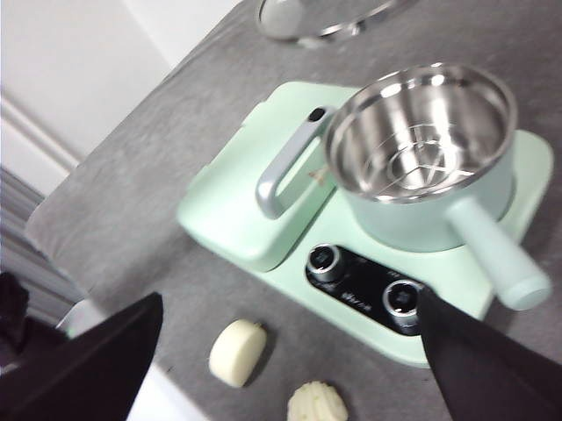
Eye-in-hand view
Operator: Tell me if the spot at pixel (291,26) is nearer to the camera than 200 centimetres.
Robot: yes
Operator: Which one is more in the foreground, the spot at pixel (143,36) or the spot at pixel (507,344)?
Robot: The spot at pixel (507,344) is closer.
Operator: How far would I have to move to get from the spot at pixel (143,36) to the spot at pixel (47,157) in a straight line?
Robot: It's about 56.5 centimetres.
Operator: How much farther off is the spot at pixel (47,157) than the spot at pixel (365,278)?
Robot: The spot at pixel (47,157) is farther by 101.1 centimetres.
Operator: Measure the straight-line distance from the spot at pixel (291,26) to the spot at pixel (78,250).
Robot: Roughly 59.2 centimetres.
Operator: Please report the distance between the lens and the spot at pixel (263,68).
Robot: It's 76.7 centimetres away.
